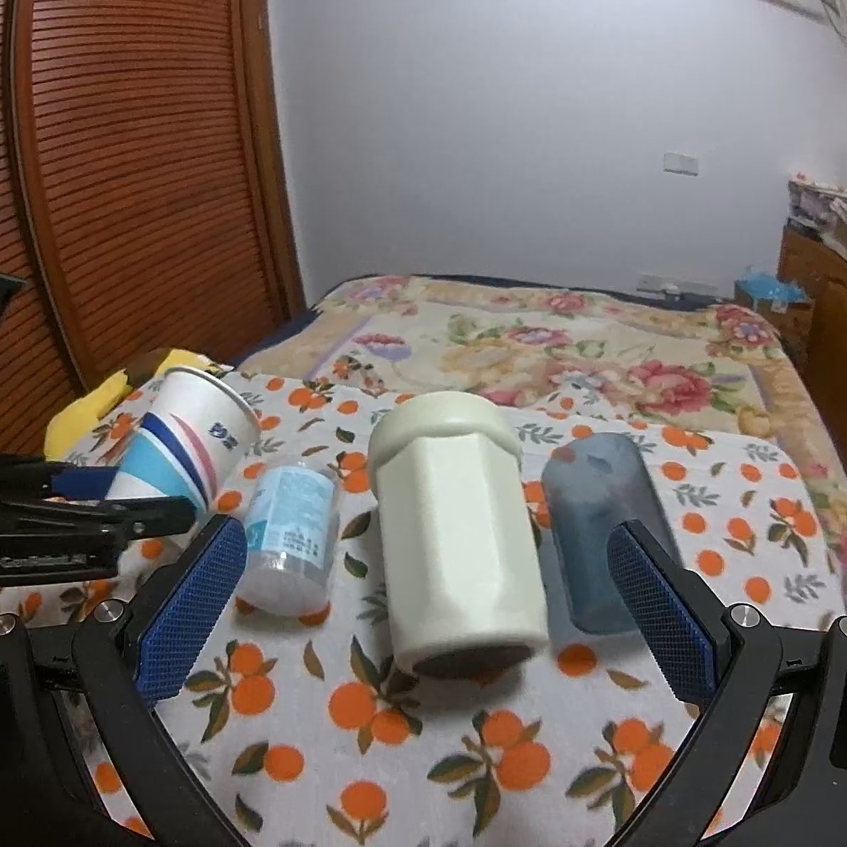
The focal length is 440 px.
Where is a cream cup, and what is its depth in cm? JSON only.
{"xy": [460, 541], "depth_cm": 17.7}
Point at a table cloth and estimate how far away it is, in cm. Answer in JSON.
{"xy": [511, 761], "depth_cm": 14.6}
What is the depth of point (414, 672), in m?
0.167
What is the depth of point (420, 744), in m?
0.157
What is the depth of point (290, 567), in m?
0.195
